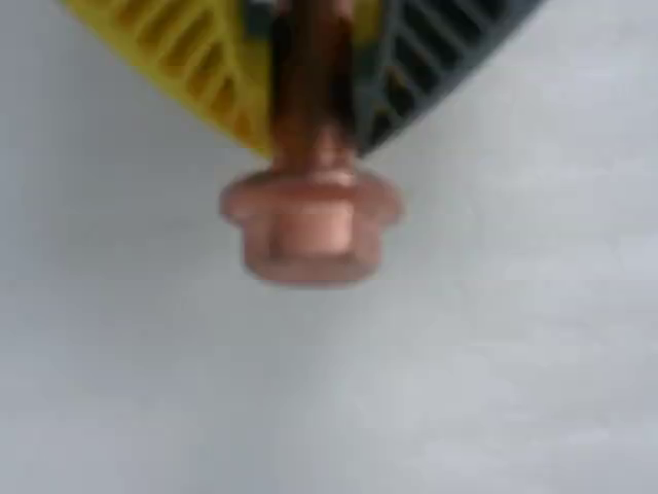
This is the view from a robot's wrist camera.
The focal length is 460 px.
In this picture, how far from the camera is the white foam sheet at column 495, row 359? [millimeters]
151 mm
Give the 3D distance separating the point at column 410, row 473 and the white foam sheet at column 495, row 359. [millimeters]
45 mm
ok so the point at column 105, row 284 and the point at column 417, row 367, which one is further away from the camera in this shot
The point at column 105, row 284
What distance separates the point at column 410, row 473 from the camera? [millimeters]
147 mm
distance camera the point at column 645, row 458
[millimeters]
136 mm
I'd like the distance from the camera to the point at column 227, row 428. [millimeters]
161 mm
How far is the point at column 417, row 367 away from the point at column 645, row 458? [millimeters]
70 mm
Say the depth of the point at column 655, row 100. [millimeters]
165 mm
